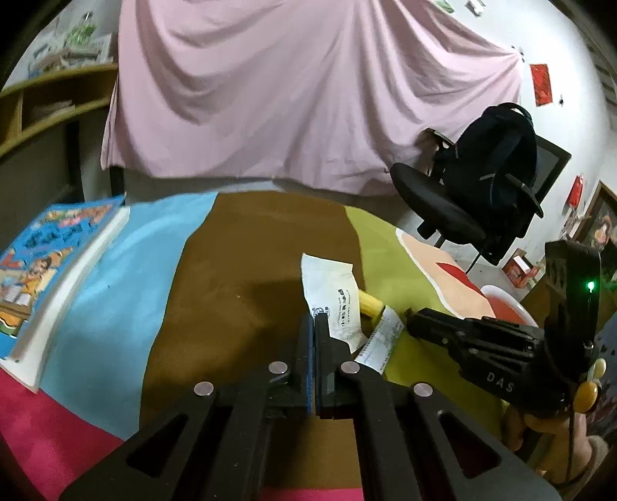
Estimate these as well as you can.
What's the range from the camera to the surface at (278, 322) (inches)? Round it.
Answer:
5 inches
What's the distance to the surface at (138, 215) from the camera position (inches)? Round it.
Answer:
8 inches
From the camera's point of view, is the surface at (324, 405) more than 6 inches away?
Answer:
no
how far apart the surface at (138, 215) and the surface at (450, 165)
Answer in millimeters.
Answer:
924 millimeters
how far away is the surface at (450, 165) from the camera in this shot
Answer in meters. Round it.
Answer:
0.72 meters
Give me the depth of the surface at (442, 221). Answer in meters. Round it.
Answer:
0.57 meters
